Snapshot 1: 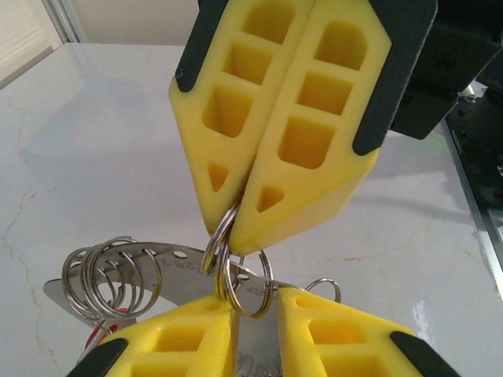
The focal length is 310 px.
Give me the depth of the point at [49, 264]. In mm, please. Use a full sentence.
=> The point at [49, 264] lies at roughly 294 mm from the camera.
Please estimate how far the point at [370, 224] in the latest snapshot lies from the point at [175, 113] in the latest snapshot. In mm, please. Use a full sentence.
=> The distance from the point at [370, 224] in the latest snapshot to the point at [175, 113] in the latest snapshot is 274 mm.
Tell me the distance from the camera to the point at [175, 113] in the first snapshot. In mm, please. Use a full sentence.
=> Along the camera's viewing axis, the point at [175, 113] in the first snapshot is 73 mm out.
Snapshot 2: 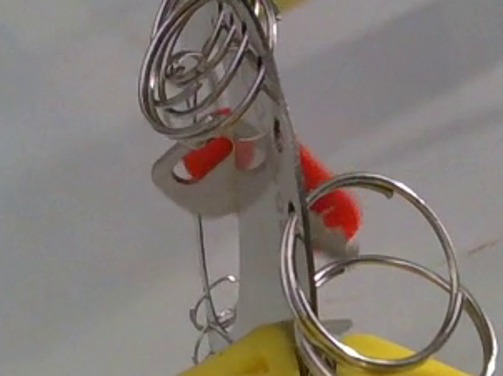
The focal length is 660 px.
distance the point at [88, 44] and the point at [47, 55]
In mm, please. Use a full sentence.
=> The 3D distance between the point at [88, 44] and the point at [47, 55] comes to 36 mm.
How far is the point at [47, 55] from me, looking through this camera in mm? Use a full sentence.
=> The point at [47, 55] lies at roughly 515 mm from the camera.
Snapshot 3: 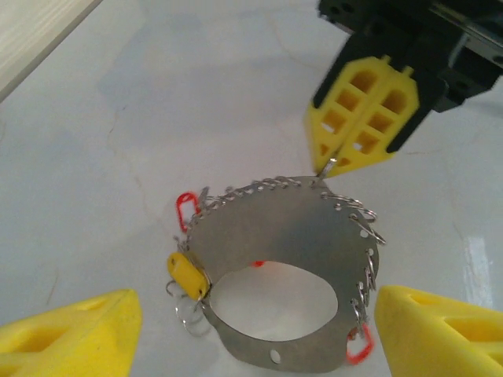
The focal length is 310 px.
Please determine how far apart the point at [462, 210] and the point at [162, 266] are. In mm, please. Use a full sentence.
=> The distance from the point at [462, 210] to the point at [162, 266] is 264 mm.
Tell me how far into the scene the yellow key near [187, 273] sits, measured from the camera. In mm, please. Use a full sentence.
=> From the lens, the yellow key near [187, 273] is about 248 mm away.
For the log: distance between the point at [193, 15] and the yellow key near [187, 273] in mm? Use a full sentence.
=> The 3D distance between the point at [193, 15] and the yellow key near [187, 273] comes to 455 mm.
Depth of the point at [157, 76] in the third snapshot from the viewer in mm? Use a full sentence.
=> Along the camera's viewing axis, the point at [157, 76] in the third snapshot is 441 mm out.
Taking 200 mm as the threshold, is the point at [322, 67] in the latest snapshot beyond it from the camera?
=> Yes.
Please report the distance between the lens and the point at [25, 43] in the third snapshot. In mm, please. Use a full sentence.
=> From where the picture was taken, the point at [25, 43] in the third snapshot is about 528 mm away.
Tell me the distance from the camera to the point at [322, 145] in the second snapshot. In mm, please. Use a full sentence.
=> The range from the camera to the point at [322, 145] in the second snapshot is 373 mm.
